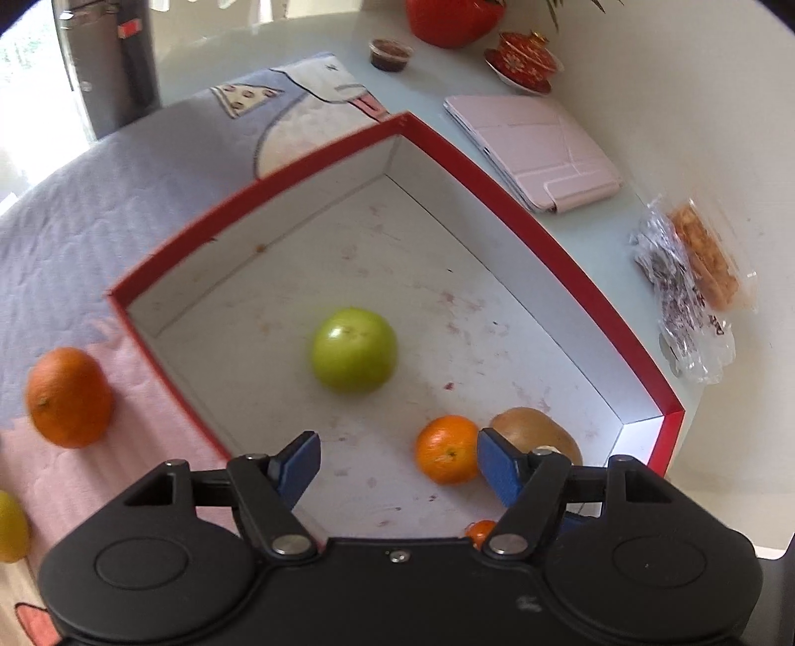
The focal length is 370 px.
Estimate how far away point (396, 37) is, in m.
0.411
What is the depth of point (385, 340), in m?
0.189
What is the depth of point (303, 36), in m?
0.357
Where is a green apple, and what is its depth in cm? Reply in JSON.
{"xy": [354, 346], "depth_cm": 18.2}
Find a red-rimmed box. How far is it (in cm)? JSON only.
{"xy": [385, 220], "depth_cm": 26.3}
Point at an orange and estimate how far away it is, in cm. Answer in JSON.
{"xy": [445, 451], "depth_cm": 19.4}
